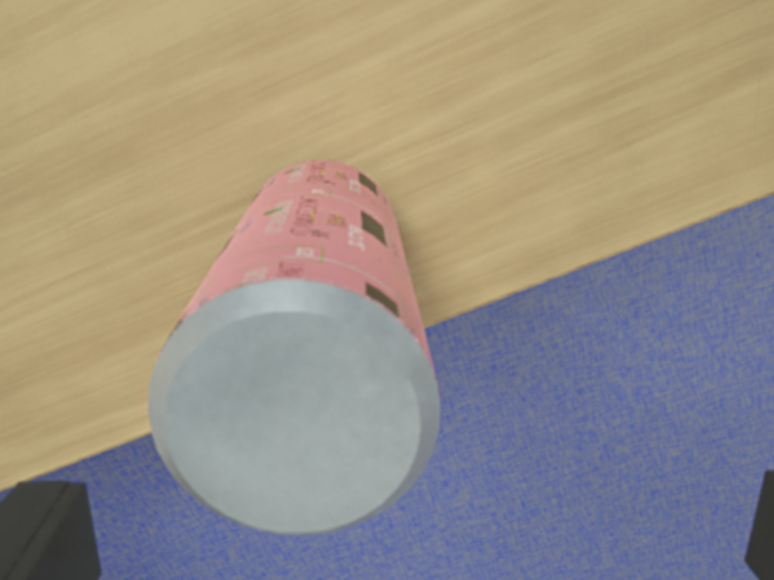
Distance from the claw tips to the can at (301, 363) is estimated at 1.3 inches.
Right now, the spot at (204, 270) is 6.8 inches from the gripper tips.
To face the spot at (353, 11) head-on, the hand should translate 0.3 inches left and 3.0 inches up.
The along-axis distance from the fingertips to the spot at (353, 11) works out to 6.2 inches.
